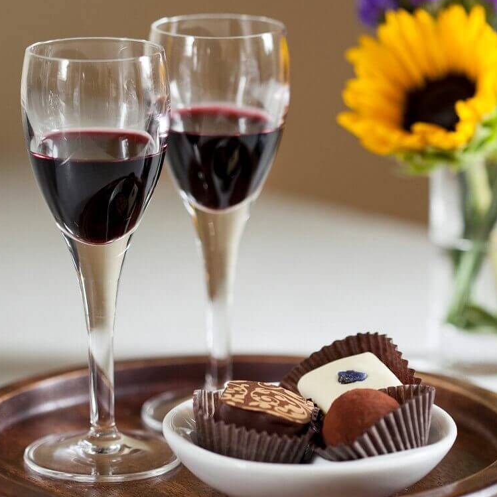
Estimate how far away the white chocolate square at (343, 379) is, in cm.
94.8
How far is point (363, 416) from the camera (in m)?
0.907
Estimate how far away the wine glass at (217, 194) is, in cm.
105.9
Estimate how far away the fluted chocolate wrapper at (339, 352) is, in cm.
98.1
